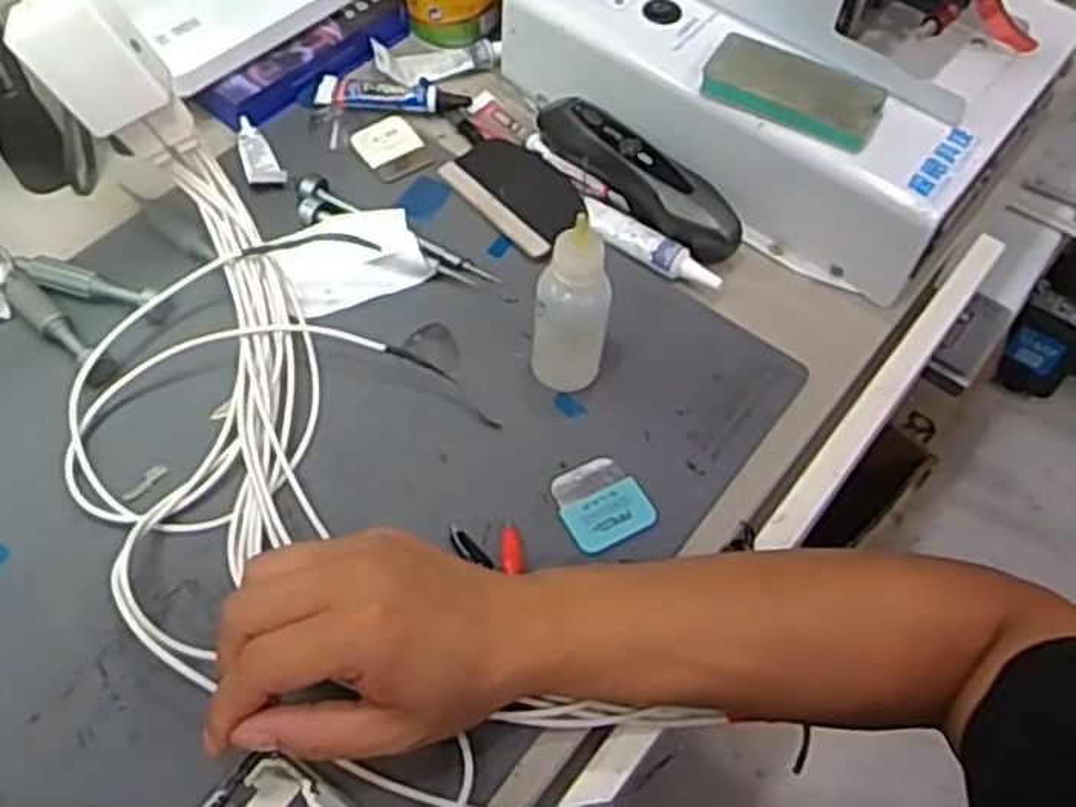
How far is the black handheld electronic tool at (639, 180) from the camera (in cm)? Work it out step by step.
Edge pixels: (539, 110), (738, 247)
True size across the view ≈ 13.7 cm
Apparent size = √((738 - 539)² + (247 - 110)²) = 242 px
Focal length ≈ 960 px
Distance from the camera = focal length × true size / apparent size = 960 × 13.7 / 242 = 54.3 cm
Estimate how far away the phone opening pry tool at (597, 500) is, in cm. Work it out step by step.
Edge pixels: (581, 464), (623, 542)
True size across the view ≈ 4.2 cm
Apparent size = √((623 - 581)² + (542 - 464)²) = 89 px
Distance from the camera = focal length × true size / apparent size = 960 × 4.2 / 89 = 45.3 cm
